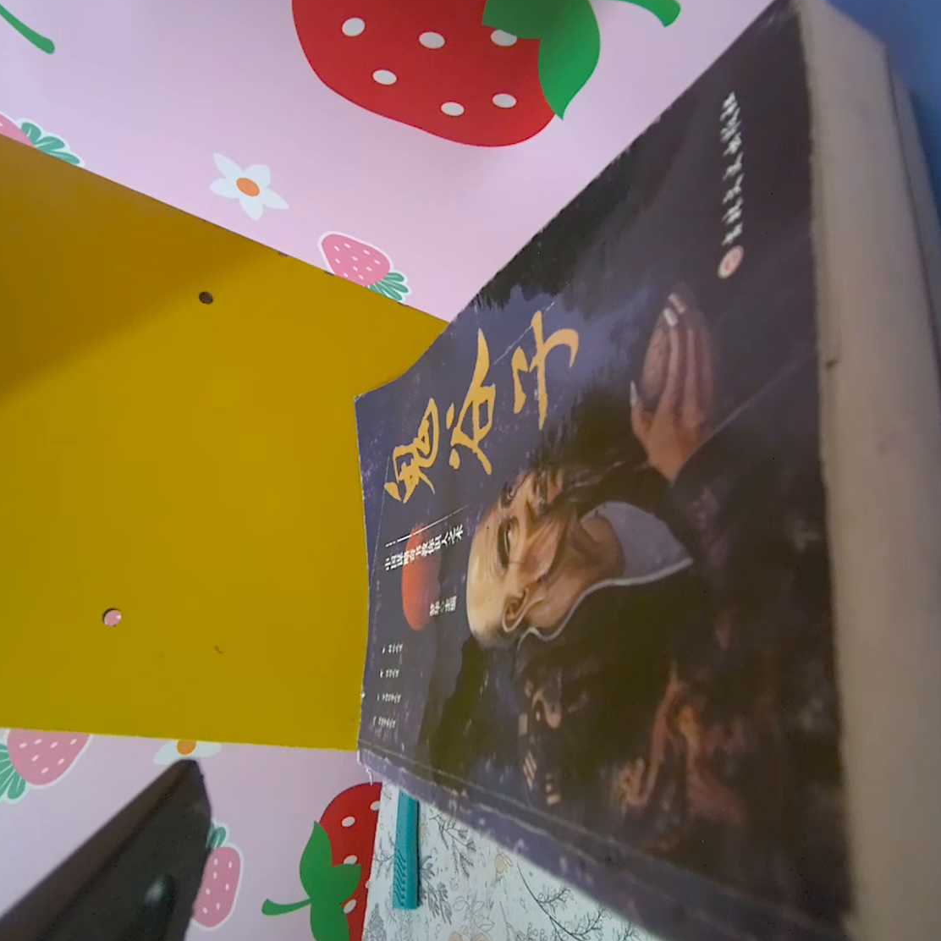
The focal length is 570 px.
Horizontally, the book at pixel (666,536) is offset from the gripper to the right.
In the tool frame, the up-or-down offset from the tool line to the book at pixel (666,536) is 35 mm up.
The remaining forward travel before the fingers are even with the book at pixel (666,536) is 20 mm.
